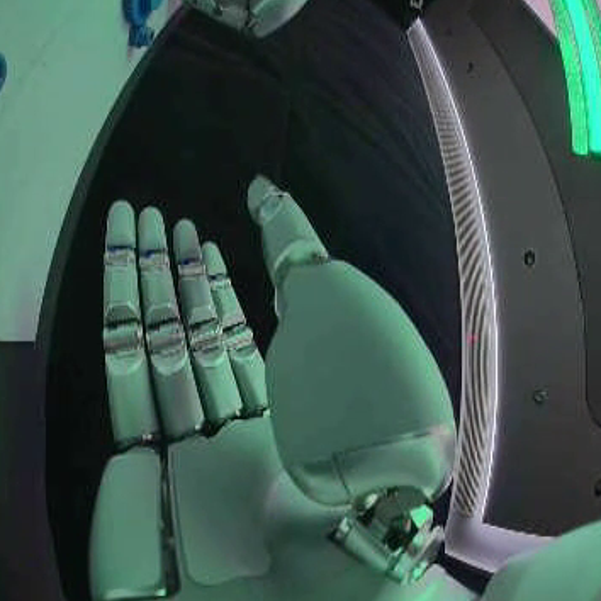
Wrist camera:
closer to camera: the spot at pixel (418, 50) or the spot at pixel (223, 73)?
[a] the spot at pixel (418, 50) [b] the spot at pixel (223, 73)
[b] the spot at pixel (223, 73)

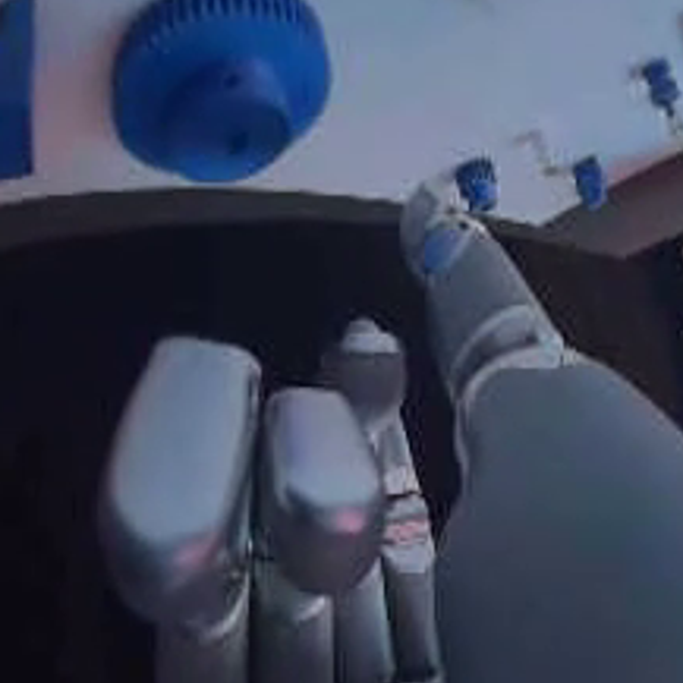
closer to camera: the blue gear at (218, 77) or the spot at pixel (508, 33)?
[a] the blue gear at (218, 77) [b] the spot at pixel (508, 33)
[a] the blue gear at (218, 77)

